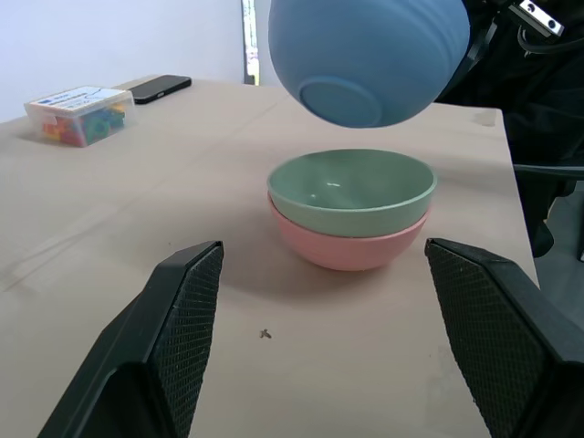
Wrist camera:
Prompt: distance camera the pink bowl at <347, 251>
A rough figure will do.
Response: Around 0.25 m.

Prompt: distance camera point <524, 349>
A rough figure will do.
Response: Around 0.06 m.

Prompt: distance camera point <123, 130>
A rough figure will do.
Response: Around 0.61 m.

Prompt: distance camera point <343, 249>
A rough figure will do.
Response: Around 0.25 m.

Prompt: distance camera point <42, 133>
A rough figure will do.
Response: Around 0.59 m.

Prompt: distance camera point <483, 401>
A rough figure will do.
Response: Around 0.07 m.

